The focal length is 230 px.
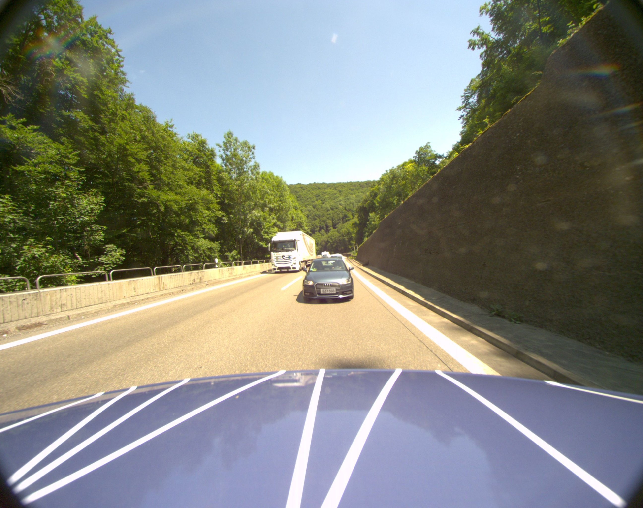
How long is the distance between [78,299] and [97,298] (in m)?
0.59

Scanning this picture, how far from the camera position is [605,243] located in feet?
10.2

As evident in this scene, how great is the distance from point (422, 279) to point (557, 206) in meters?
5.28

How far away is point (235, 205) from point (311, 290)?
81.3 feet

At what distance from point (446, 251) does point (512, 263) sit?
9.56 ft

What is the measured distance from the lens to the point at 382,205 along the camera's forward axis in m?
71.1

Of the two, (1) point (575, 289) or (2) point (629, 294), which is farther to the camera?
(1) point (575, 289)

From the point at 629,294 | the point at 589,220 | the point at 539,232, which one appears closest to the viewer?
the point at 629,294

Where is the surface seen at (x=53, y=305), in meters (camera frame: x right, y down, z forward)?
(-7.57, 1.39, 6.36)

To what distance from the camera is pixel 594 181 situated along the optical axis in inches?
138

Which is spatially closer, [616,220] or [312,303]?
[616,220]

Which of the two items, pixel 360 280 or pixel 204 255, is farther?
pixel 204 255

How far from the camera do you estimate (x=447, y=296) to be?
6.75 metres

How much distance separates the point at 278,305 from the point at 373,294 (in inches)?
150

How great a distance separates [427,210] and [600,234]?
287 inches

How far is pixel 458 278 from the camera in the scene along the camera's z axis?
20.9 ft

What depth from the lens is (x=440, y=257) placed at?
7.82 metres

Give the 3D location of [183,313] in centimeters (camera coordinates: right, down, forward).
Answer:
(-438, 179, 709)

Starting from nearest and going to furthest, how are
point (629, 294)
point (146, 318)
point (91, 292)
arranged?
point (629, 294) → point (146, 318) → point (91, 292)

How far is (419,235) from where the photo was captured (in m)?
10.5

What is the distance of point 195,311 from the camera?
24.0 feet

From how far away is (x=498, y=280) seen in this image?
490 cm

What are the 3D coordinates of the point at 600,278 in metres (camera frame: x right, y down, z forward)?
(3.77, 0.30, 3.07)
